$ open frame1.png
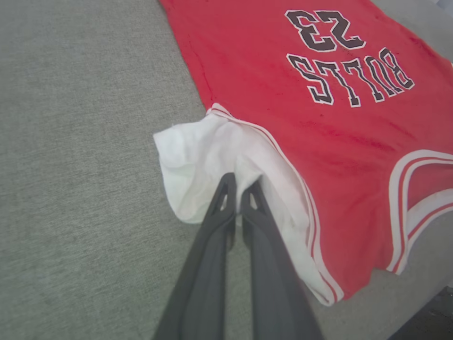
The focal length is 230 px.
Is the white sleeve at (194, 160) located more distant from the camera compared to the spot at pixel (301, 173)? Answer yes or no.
No
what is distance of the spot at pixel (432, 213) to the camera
Roughly 19.2 cm.
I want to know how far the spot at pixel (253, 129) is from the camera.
The camera is 18.4 cm from the spot at pixel (253, 129).
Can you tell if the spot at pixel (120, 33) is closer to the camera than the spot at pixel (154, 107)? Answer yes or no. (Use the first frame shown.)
No
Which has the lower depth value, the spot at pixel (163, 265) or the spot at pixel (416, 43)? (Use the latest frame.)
The spot at pixel (163, 265), it seems.
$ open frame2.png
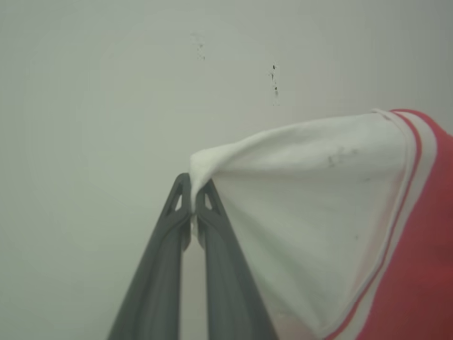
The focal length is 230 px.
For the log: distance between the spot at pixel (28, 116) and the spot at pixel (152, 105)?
Roughly 14.7 cm.
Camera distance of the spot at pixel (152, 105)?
Somewhere near 31.4 cm.
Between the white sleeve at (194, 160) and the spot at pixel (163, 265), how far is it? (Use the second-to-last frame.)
Approximately 6.7 cm.
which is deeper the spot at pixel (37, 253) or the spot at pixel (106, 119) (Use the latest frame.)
The more distant is the spot at pixel (106, 119).
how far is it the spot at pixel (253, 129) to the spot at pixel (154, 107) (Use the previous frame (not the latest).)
Roughly 8.1 cm.
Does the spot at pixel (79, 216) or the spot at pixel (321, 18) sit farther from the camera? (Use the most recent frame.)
The spot at pixel (321, 18), by depth.
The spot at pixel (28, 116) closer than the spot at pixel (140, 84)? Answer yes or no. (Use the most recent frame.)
Yes
